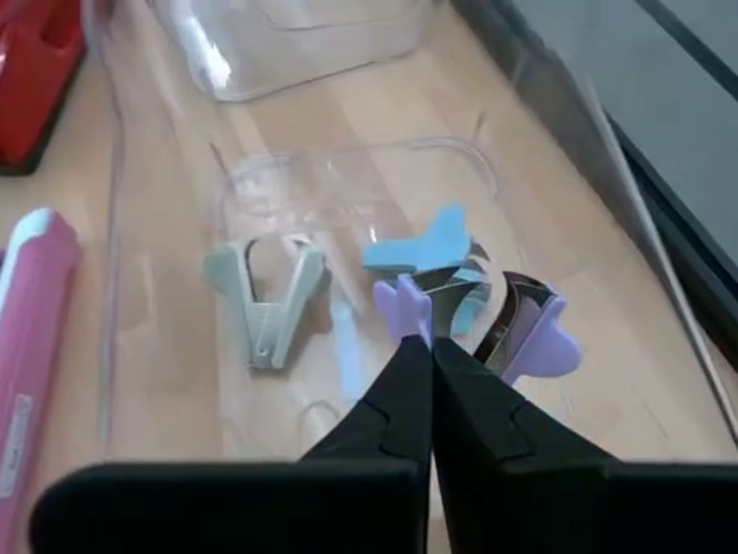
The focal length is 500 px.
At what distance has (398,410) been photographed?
71mm

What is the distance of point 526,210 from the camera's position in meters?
0.250

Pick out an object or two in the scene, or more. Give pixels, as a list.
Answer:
- clear remover tray (280, 185)

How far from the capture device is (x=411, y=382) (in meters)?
0.081

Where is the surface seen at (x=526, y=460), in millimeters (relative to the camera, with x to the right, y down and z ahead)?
(18, 21, 57)

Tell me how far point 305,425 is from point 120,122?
7.49 inches

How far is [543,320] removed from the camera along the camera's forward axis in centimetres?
13.2

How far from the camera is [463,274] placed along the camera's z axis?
0.185m

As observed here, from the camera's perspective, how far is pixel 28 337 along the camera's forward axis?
19.6 cm

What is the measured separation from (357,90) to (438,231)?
0.124 m

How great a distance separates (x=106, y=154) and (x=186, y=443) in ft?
0.512

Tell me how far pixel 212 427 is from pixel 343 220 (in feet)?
0.364

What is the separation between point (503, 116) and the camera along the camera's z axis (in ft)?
0.899

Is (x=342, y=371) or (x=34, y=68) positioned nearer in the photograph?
(x=342, y=371)

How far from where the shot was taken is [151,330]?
0.224 meters

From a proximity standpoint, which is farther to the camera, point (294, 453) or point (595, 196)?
point (595, 196)

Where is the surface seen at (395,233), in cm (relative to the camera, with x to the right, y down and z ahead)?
(1.3, -2.1, 24.4)

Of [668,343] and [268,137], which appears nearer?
[668,343]
